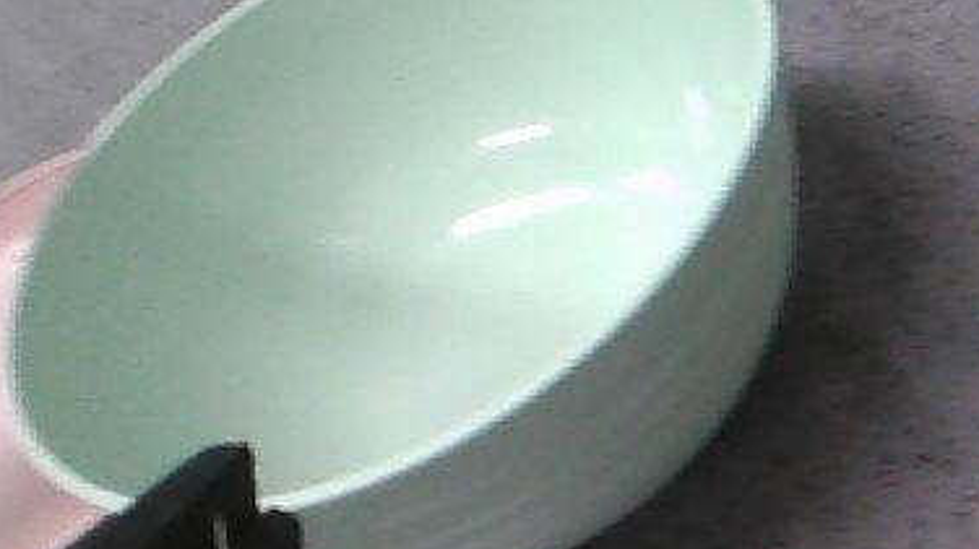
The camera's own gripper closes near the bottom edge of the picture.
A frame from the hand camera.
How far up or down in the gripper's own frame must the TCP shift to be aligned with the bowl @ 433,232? down 82 mm
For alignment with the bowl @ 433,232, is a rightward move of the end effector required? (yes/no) no
